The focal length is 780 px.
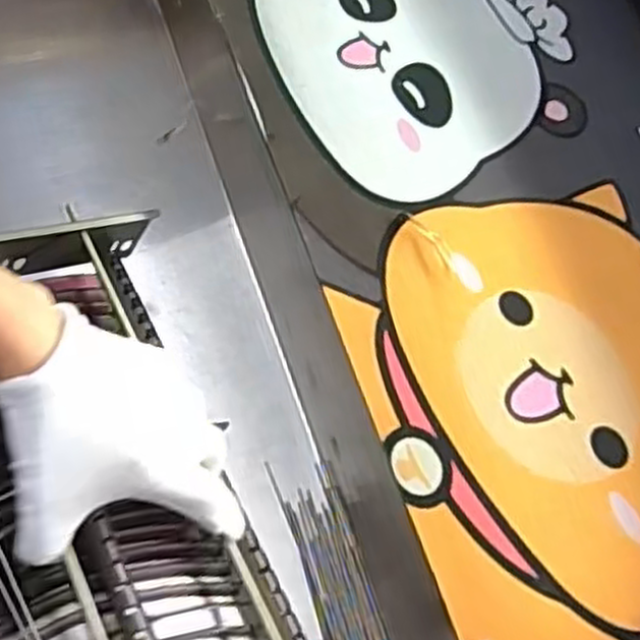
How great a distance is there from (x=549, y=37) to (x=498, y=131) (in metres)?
0.110

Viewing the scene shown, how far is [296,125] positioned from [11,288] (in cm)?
25.8

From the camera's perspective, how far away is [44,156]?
25.01 inches

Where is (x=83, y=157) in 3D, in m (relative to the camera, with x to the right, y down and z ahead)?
(-0.207, -0.142, 0.646)

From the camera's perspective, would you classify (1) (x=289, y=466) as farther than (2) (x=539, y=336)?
Yes

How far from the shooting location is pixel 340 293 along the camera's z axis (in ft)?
1.656

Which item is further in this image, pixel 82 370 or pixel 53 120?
pixel 53 120

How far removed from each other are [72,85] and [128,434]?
1.327ft

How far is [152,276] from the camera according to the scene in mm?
629

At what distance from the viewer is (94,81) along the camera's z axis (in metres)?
0.671

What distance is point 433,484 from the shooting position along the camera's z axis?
0.478 metres

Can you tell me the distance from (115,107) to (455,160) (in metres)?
0.307

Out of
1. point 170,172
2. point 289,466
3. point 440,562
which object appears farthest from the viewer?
point 170,172

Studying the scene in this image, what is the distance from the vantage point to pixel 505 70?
0.591 meters

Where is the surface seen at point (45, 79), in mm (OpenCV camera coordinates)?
(-253, -220, 660)

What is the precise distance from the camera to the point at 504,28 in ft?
1.987

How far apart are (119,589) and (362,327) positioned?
20.4cm

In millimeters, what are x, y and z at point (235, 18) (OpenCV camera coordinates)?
(-63, -228, 558)

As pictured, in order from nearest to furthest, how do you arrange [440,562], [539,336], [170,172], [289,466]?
[440,562] → [539,336] → [289,466] → [170,172]

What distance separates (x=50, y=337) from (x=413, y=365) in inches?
8.88

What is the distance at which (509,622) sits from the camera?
465 mm

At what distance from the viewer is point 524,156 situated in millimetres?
568

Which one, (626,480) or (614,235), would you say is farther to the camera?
(614,235)
